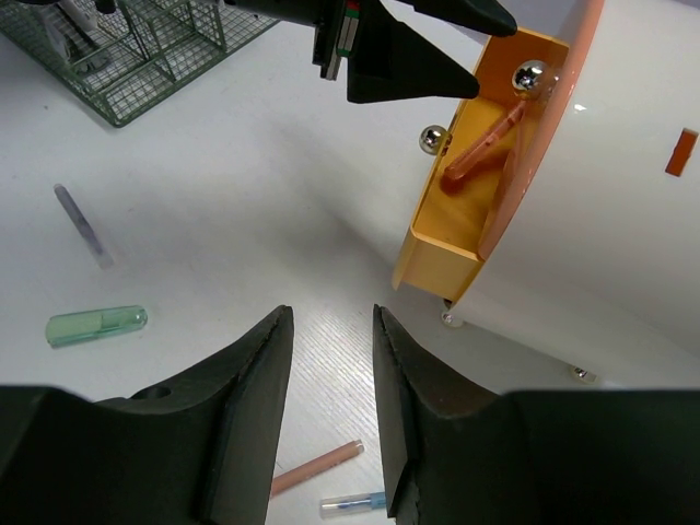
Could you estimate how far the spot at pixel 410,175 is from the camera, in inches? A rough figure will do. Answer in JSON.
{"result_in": 19}
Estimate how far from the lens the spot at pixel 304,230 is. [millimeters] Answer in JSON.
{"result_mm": 449}
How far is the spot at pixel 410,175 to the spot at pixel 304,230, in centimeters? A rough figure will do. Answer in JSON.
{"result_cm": 14}
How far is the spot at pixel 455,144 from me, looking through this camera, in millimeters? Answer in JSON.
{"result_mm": 359}
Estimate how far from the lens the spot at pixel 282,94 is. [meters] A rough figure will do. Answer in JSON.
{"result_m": 0.54}
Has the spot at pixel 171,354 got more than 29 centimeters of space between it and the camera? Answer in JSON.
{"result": true}
